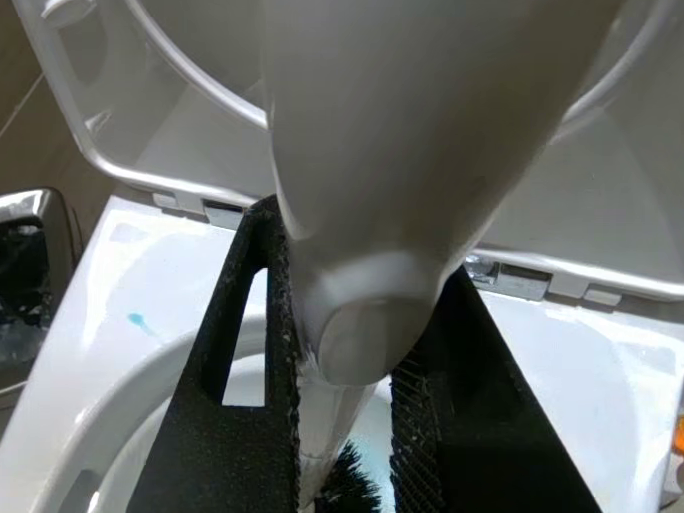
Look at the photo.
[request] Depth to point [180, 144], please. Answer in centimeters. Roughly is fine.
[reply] About 40cm from the camera.
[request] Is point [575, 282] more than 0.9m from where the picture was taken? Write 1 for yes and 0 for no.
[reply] 0
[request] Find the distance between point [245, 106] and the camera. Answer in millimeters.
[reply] 343mm.
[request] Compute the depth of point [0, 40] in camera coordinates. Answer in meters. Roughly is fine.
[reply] 0.69m, roughly.
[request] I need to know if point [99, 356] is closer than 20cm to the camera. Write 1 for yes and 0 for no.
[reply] 0
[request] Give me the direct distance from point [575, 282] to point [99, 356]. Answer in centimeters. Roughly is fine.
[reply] ~31cm
